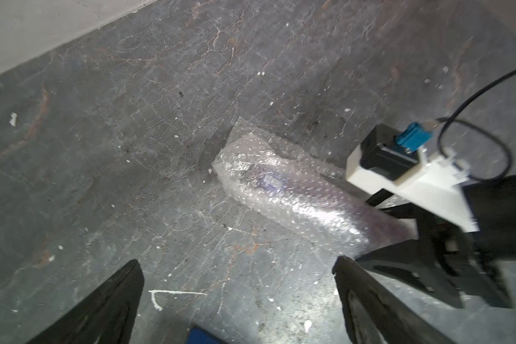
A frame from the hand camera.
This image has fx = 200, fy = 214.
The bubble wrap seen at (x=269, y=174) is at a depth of 22.9 cm.
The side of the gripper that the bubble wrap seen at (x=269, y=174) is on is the right.
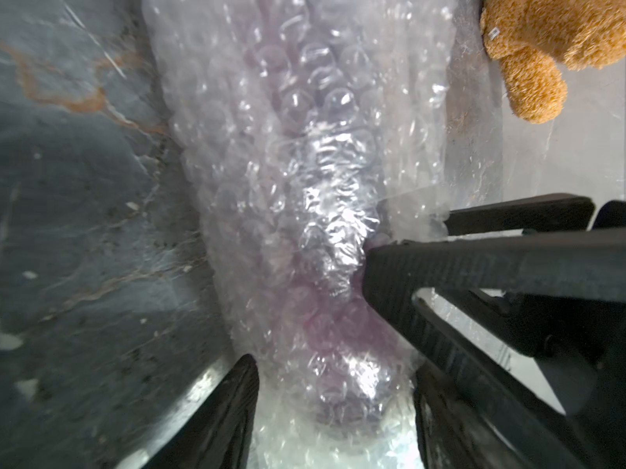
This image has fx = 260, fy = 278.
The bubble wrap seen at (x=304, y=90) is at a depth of 6.5 cm.
